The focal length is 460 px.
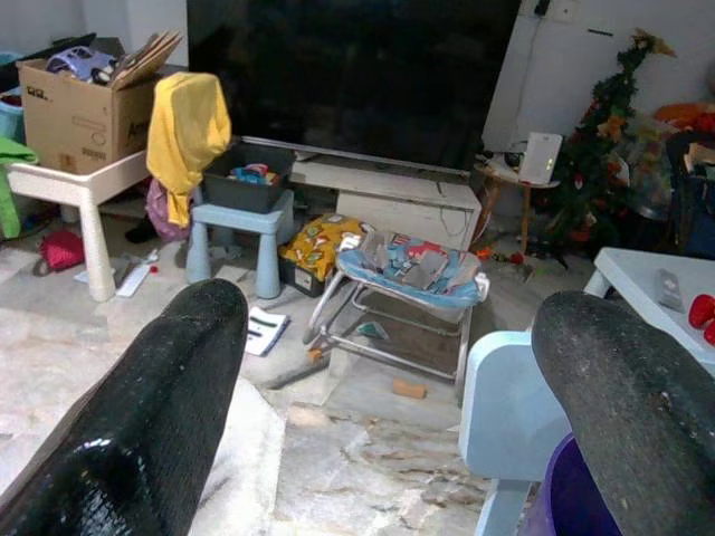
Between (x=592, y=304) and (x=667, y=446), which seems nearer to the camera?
(x=667, y=446)

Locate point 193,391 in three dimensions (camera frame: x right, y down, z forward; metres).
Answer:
(-0.026, 0.019, 0.070)

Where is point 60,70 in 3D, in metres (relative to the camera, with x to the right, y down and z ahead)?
(-0.772, -0.503, 1.165)

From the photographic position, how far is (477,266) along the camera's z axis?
1.340 metres

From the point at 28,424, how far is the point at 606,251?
1.392 metres

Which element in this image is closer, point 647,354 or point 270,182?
point 647,354

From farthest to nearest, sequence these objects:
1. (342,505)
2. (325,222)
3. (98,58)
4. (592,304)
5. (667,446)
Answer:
1. (325,222)
2. (98,58)
3. (342,505)
4. (592,304)
5. (667,446)

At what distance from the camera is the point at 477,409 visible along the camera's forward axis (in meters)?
0.494

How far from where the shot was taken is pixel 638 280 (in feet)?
3.371

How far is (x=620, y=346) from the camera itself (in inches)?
2.90

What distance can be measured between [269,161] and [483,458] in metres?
1.306

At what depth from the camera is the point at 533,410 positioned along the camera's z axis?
1.626 feet

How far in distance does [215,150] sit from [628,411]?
1.469m

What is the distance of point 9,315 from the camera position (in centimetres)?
121.2

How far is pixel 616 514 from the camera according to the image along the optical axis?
0.236ft

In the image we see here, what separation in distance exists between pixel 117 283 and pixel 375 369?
2.741 ft

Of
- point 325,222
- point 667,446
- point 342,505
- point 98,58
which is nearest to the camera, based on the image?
point 667,446

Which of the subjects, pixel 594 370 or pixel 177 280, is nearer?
pixel 594 370

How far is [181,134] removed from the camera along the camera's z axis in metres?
1.223

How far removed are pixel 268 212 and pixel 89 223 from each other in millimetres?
479

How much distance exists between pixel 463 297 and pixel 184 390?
106.2 cm

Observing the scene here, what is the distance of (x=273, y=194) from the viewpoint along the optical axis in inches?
53.89

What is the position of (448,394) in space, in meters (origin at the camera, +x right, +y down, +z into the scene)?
(0.241, 0.353, 1.247)
